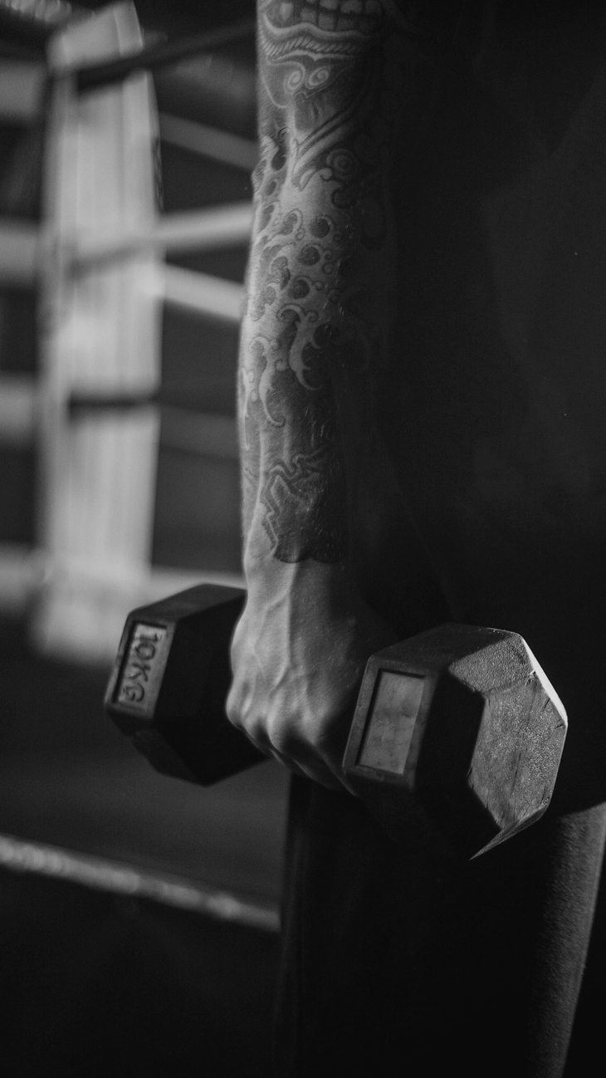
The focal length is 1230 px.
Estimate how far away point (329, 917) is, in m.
0.798
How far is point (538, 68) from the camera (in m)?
0.747
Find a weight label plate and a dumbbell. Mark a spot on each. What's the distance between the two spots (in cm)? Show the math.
Weight label plate: pixel (392, 722), depth: about 67.2 cm
Dumbbell: pixel (403, 733), depth: about 66.7 cm
Gap across the image: about 0.8 cm
Depth gap = 67.2 - 66.7 = 0.5 cm
Total distance = sqrt(gap across the image^2 + depth gap^2) = sqrt(0.8^2 + 0.5^2) = 0.9 cm
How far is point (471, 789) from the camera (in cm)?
66.3
